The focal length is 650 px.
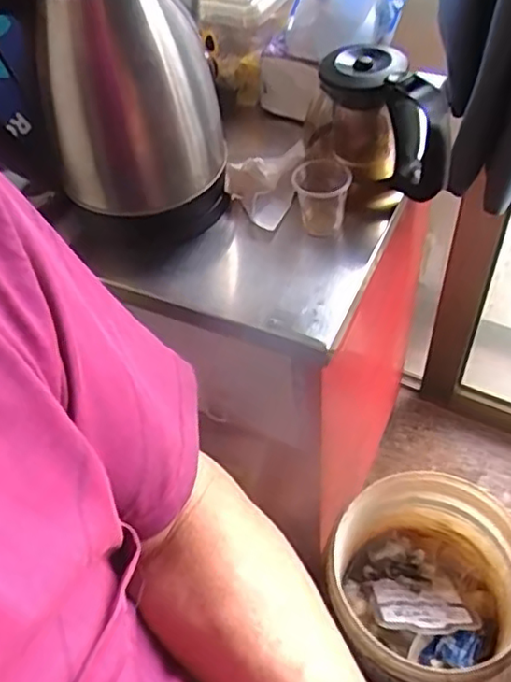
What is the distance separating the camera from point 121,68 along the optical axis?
1.692 ft

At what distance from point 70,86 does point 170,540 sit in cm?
37.2

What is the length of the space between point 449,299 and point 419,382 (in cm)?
24.9

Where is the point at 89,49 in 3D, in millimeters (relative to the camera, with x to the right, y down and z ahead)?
(-132, -231, 505)

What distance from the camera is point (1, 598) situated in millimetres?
196

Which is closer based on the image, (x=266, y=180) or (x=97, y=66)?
(x=97, y=66)

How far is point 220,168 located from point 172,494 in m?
0.367

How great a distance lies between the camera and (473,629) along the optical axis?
3.034 feet

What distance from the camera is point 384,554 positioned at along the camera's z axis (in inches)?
41.51

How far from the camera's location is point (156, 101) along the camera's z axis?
0.539 metres

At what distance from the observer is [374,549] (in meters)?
1.054

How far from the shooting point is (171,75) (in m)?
0.542

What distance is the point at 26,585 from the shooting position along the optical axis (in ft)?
0.695

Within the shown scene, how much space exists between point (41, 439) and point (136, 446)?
0.262 feet

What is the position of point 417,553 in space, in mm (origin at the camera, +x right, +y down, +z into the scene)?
(258, 339, 1047)

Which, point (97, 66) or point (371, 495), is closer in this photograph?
point (97, 66)

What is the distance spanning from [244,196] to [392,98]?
172mm

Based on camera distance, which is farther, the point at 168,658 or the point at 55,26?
the point at 55,26

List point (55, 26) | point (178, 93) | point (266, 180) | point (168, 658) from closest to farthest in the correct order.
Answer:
point (168, 658) → point (55, 26) → point (178, 93) → point (266, 180)

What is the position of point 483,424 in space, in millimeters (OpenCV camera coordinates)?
(437, 160, 1249)

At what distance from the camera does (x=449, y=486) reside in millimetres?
939

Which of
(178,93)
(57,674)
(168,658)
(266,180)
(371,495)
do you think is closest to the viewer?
(57,674)

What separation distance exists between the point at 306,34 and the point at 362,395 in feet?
2.858
